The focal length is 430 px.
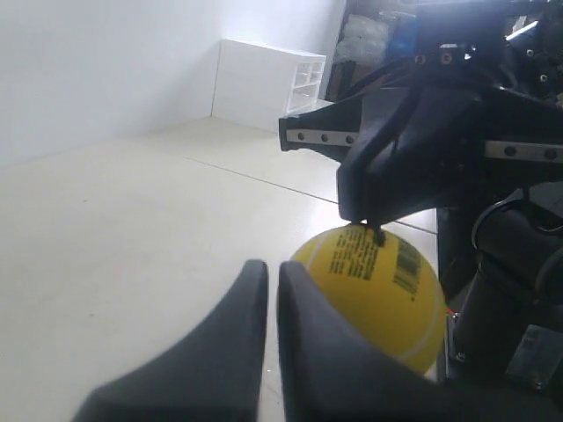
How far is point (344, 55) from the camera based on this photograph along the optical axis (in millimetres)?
3584

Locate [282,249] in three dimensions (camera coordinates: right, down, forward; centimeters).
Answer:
(0.4, 8.3, 62.0)

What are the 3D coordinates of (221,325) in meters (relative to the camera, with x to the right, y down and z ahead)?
(-0.011, 0.025, 0.080)

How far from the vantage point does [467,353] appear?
0.437 meters

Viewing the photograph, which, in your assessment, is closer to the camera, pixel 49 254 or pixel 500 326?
pixel 500 326

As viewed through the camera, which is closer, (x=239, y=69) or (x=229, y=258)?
(x=229, y=258)

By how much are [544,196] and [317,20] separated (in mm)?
1743

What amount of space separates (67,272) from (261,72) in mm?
863

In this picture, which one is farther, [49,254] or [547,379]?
[49,254]

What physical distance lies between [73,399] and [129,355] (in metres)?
0.059

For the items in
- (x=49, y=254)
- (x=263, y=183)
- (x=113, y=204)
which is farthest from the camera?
(x=263, y=183)

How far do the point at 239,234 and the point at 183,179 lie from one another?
217 millimetres

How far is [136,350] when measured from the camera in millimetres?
400

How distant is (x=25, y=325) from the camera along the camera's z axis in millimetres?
404

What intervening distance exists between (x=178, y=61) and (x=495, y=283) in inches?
34.49

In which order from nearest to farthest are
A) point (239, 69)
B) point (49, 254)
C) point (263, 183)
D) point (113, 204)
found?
point (49, 254) < point (113, 204) < point (263, 183) < point (239, 69)

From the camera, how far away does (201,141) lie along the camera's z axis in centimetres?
104.1

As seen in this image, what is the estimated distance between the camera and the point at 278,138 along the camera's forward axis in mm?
1199

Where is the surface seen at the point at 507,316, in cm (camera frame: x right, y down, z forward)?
(21.5, 11.9, 41.4)

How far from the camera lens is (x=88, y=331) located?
412 millimetres

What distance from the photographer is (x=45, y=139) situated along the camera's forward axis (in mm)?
763

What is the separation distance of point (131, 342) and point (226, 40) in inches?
38.72

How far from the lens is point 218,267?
0.548 metres
